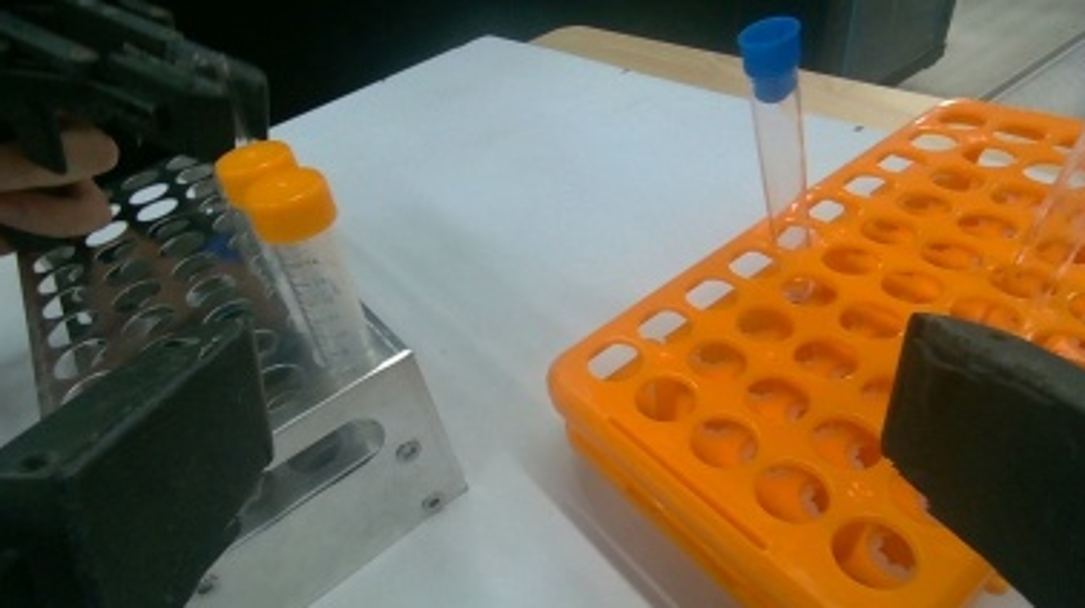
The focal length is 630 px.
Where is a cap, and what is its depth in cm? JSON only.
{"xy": [288, 205], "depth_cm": 15.1}
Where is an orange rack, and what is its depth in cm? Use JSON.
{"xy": [721, 391], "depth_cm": 18.5}
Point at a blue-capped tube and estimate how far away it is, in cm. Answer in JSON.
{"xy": [770, 38], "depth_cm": 17.5}
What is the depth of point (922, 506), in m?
0.151
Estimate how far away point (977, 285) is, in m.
0.197
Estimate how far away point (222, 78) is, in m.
0.200
